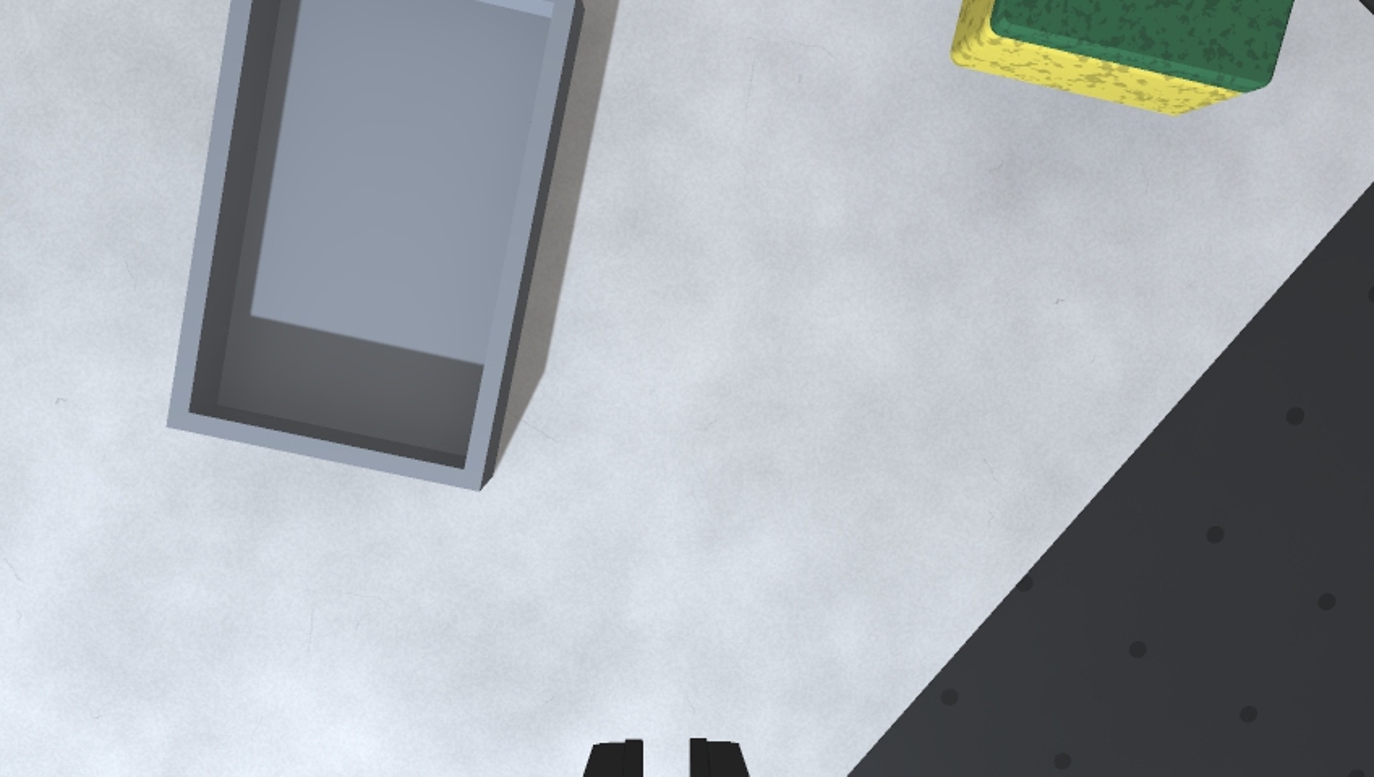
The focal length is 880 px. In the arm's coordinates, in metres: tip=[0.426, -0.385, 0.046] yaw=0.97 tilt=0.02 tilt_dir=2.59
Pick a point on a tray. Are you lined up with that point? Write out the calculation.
Tray: at (373, 229)
Spot straight below the gripper: (666, 514)
Error right in the picture ≈ -0.066 m
Error up in the picture ≈ 0.066 m
Picture right, in the arm's axes = (cos(yaw), sin(yaw)) = (cos(0.97), sin(0.97)) = (0.565, 0.825)
Picture up, in the arm's axes = (-sin(yaw), cos(yaw)) = (-0.825, 0.565)
Move = error right × picture right + error up × picture up = -0.066 × (0.565, 0.825) + 0.066 × (-0.825, 0.565) = (-0.092, -0.017) m
Goal = tip + move = (0.426, -0.385) + (-0.092, -0.017) = (0.334, -0.402) m
Distance to move = √((-0.092)² + (-0.017)²) = 0.094 m
Lined up (within 0.02 m)? 0.094 ≥ 0.02, so no
